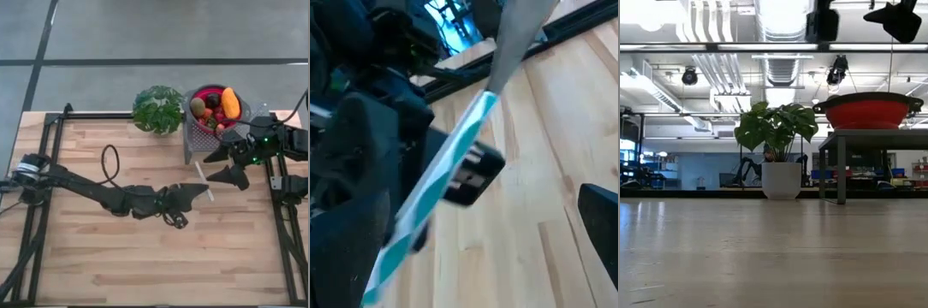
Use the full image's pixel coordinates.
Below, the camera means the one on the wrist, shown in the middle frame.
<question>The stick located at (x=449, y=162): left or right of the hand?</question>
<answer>Left.</answer>
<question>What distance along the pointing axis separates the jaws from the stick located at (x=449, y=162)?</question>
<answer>Approx. 6mm.</answer>
